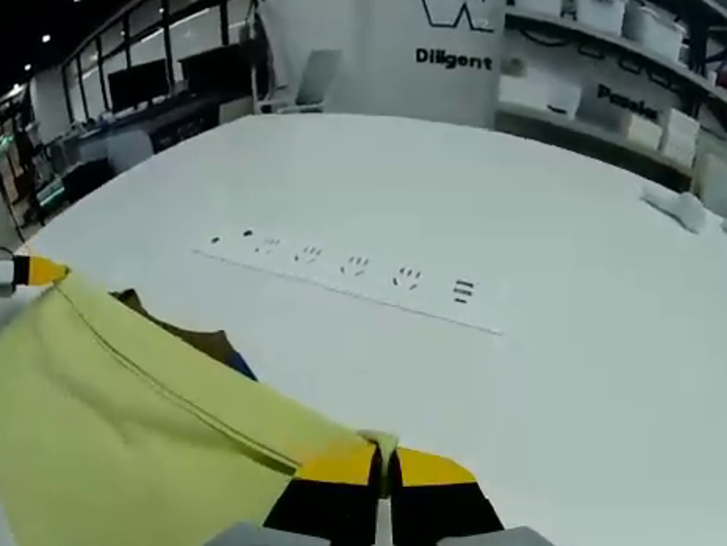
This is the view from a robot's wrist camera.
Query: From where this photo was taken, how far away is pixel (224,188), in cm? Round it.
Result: 40 centimeters
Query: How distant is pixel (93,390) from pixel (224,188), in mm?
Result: 316 millimeters
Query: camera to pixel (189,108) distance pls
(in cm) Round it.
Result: 174 centimeters
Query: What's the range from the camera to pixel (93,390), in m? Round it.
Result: 0.15 meters
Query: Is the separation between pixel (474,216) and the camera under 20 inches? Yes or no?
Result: yes
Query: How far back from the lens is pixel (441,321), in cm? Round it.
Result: 21 centimeters
